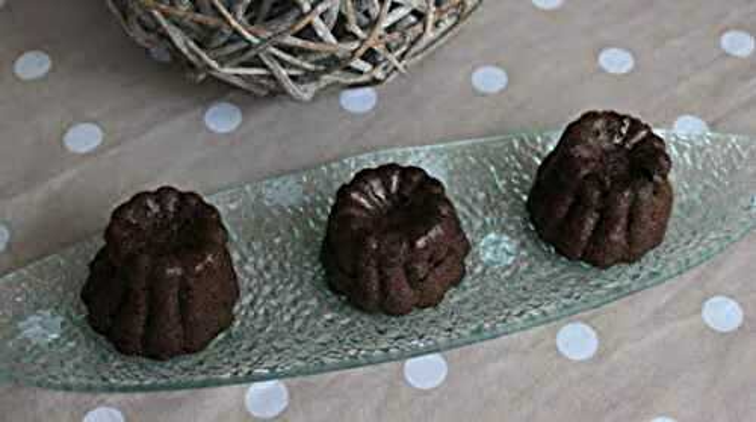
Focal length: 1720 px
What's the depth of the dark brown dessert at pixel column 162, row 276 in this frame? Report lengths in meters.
0.583 m

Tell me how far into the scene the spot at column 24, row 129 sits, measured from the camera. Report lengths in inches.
26.5 in

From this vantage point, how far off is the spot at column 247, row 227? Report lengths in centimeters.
63.6 cm

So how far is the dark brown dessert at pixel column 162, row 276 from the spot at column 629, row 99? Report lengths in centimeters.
21.4 cm

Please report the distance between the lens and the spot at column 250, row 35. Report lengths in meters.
0.598 m

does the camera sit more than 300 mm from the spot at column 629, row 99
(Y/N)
Y

